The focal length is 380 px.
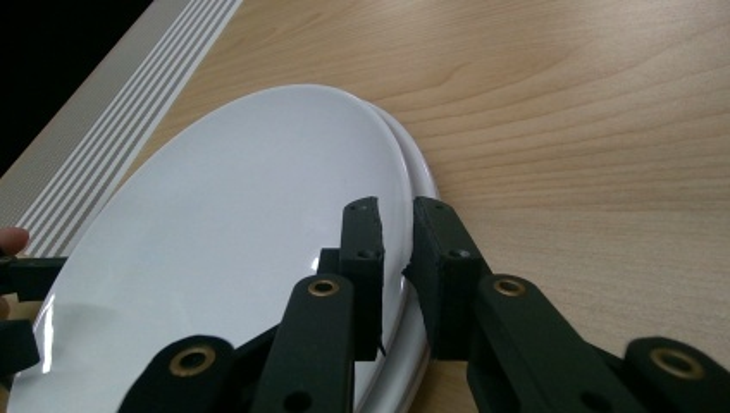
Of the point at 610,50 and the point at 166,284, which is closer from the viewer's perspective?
the point at 610,50

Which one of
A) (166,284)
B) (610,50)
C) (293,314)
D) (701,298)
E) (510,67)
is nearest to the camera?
(293,314)

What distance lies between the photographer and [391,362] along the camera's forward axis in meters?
0.089

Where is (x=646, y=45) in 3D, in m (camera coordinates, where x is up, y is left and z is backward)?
(0.063, -0.111, -0.146)

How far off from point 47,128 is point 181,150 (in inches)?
17.93

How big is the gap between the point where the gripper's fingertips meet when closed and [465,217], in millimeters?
44

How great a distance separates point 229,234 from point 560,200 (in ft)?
0.501

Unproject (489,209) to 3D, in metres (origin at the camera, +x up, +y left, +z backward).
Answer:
(-0.001, -0.047, -0.141)

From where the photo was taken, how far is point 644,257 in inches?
4.30

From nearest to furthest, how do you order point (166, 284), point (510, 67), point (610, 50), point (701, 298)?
point (701, 298) → point (610, 50) → point (510, 67) → point (166, 284)

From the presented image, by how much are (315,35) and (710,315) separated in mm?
276

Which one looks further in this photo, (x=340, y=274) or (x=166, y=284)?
(x=166, y=284)

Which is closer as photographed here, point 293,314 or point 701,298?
point 293,314

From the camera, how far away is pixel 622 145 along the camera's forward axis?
5.11 inches

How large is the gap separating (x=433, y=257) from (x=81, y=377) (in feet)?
0.608

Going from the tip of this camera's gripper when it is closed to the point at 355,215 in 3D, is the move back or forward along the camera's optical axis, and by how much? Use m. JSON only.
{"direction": "back", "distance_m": 0.023}

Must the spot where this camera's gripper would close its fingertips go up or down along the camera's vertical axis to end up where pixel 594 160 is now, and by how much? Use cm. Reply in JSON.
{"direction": "up", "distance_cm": 2.3}

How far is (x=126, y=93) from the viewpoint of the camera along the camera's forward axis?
0.429 metres

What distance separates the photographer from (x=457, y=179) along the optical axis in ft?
0.508

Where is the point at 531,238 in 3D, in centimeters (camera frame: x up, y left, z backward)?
(-1.1, -5.7, -12.8)

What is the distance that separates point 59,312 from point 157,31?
0.463 meters

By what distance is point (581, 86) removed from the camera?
150 mm

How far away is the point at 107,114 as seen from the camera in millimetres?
421

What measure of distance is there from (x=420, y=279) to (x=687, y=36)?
14.5cm

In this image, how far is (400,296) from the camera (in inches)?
3.68

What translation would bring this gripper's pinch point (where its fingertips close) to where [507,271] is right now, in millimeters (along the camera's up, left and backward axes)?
(-15, -39, -13)

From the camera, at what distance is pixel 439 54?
7.99 inches
